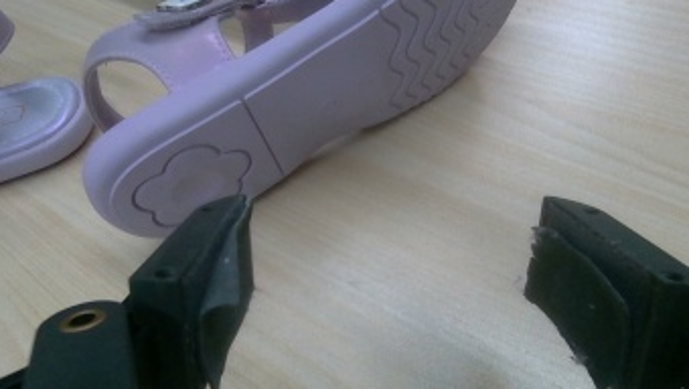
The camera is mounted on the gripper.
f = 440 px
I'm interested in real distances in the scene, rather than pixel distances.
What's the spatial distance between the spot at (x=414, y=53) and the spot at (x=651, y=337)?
11.7 cm
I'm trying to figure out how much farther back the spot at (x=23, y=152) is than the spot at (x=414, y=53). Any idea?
2.7 cm
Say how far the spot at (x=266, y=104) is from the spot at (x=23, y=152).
12.1 cm
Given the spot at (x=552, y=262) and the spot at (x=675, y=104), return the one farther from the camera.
The spot at (x=675, y=104)
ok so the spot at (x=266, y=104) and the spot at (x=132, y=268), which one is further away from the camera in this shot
The spot at (x=132, y=268)
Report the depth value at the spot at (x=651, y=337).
6.6 cm
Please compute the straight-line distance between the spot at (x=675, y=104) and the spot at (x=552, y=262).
14.0 cm
